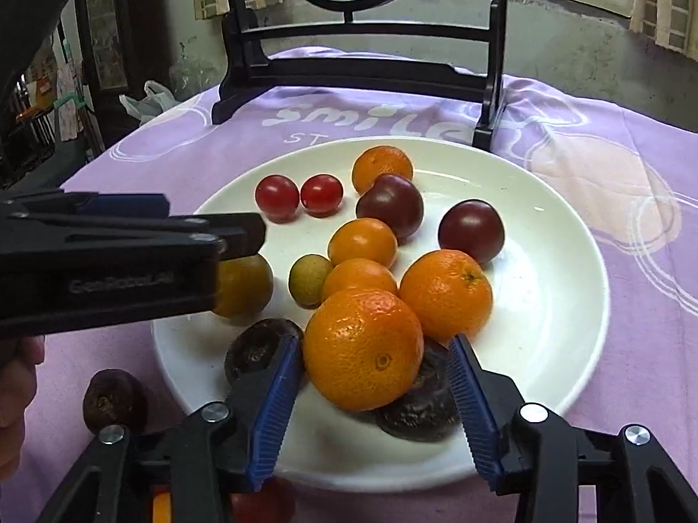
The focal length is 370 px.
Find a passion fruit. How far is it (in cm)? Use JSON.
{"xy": [422, 411], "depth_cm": 13.1}
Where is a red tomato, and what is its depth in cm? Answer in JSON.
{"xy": [265, 506], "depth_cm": 11.2}
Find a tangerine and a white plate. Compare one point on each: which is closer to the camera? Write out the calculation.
Tangerine: at (364, 348), depth ≈ 11.5 cm
White plate: at (553, 227), depth ≈ 21.4 cm
Depths: 11.5 < 21.4
Closer to the camera: tangerine
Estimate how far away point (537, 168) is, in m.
0.30
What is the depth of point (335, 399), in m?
0.12
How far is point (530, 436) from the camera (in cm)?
6.9
